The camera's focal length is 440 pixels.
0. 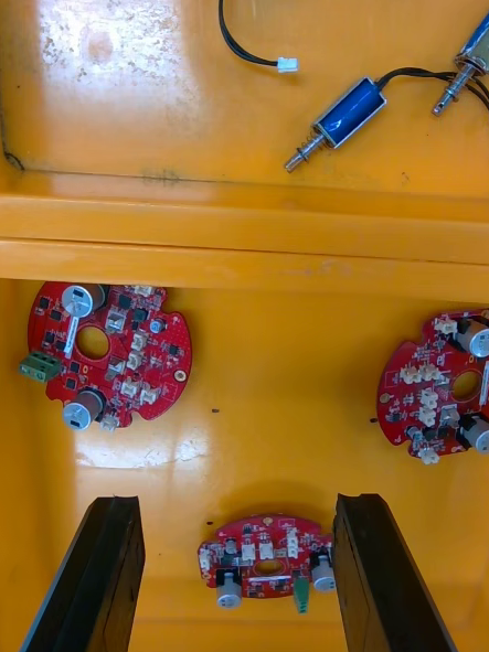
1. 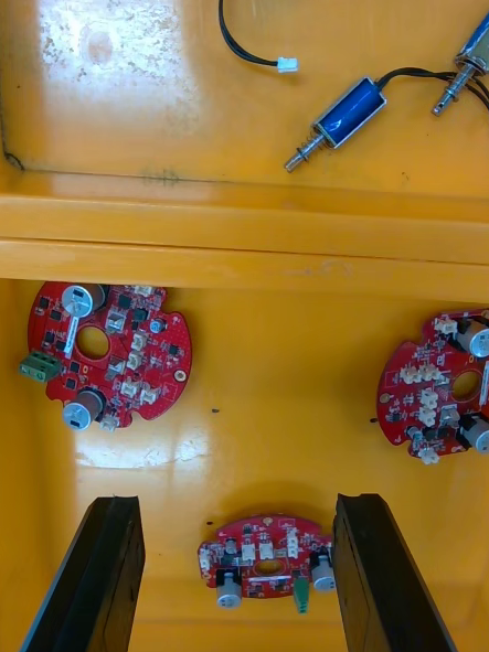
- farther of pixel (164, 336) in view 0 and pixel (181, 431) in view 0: pixel (181, 431) in view 0
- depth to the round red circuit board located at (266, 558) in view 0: 11.1 inches
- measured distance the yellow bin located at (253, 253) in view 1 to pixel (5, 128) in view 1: 5.6 inches
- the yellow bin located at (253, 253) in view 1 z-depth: 6.2 inches
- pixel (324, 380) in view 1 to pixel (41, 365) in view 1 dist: 6.0 inches
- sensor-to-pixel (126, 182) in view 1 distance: 8.0 inches
